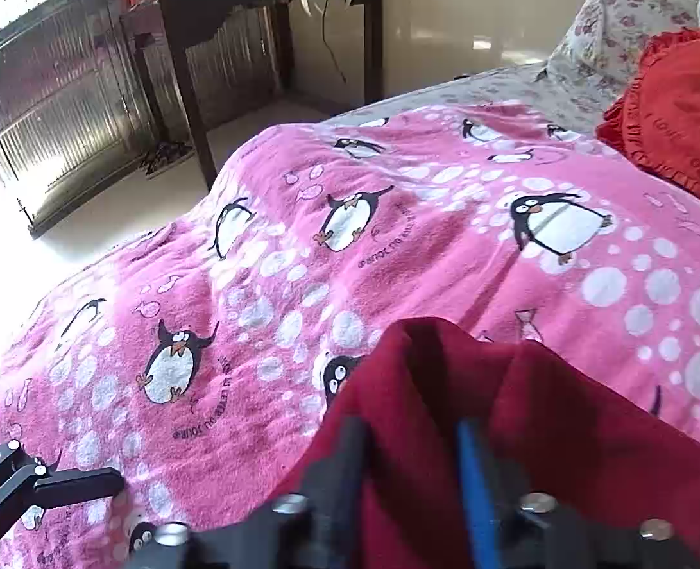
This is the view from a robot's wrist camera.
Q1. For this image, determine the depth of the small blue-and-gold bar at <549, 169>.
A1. Not in the image

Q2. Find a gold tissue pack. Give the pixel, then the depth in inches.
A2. Not in frame

Q3. Locate the red garment and estimate the distance from the camera (inches).
A3. <434, 379>, 5 inches

